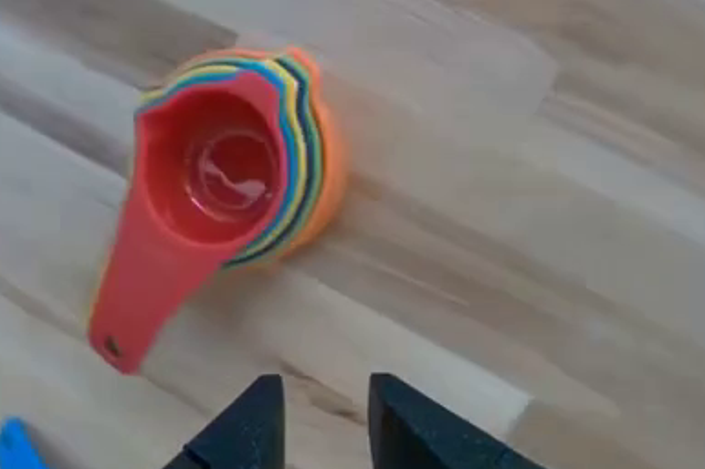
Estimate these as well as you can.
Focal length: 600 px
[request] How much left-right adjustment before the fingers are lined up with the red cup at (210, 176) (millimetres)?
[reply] Roughly 38 millimetres to the left for the red cup at (210, 176).
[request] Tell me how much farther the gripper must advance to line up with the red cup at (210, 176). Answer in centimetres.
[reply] 14.6 centimetres along the approach axis.
